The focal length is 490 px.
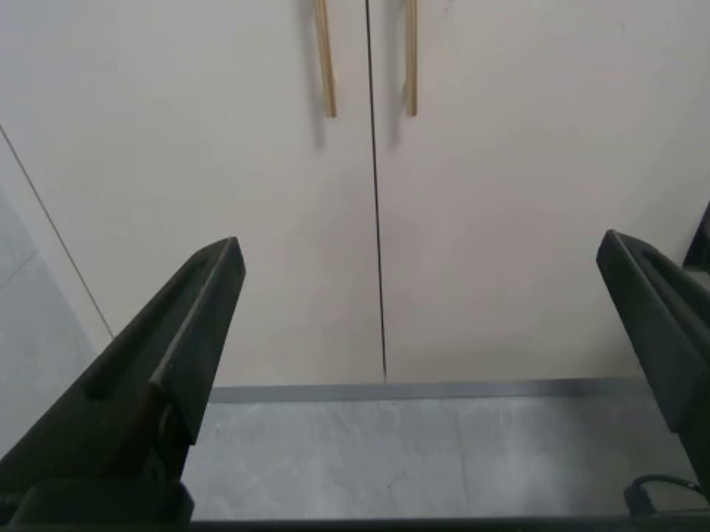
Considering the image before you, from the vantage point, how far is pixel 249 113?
0.537 m

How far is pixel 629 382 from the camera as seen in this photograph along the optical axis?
2.873 ft

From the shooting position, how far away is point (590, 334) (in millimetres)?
724

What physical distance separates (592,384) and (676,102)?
1.876ft

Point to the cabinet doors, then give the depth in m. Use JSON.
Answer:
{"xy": [508, 192], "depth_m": 0.577}

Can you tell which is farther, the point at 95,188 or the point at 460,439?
the point at 460,439

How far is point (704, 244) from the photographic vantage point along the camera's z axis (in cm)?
60.1

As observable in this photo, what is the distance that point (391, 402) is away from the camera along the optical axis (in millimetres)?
933

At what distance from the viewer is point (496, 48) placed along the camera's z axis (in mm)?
475

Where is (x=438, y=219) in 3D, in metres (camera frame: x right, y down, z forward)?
(0.106, -0.059, 0.606)

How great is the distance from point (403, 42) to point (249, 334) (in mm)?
481

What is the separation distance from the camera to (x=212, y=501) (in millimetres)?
805

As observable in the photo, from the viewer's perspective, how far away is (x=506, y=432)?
85.2 centimetres

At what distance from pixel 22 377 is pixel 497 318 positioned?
0.646 m

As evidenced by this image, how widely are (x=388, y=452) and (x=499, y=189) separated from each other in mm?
514

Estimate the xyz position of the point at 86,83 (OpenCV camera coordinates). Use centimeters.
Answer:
(-28.3, -19.3, 53.0)

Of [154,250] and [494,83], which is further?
[154,250]

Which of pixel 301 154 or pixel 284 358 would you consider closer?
pixel 301 154
